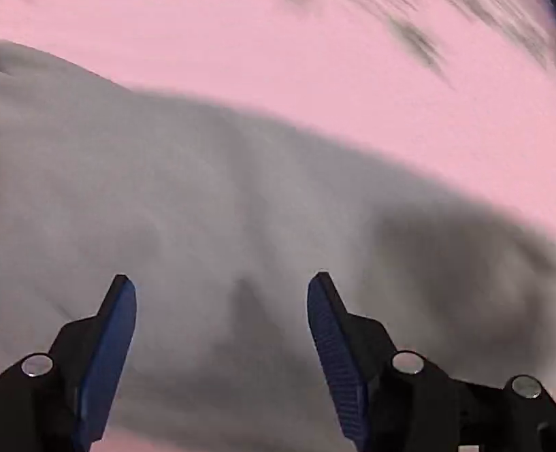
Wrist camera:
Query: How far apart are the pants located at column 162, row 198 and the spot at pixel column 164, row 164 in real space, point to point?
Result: Close to 21 millimeters.
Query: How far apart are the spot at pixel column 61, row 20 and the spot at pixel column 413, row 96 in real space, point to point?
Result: Close to 300 millimeters.
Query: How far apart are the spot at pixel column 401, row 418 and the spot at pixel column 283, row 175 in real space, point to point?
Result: Close to 175 millimeters.
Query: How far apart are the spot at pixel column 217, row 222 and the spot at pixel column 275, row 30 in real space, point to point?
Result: Close to 161 millimeters.
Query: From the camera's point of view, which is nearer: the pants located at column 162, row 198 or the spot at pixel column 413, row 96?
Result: The pants located at column 162, row 198 is nearer the lens.
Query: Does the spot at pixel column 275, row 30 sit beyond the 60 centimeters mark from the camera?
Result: nope
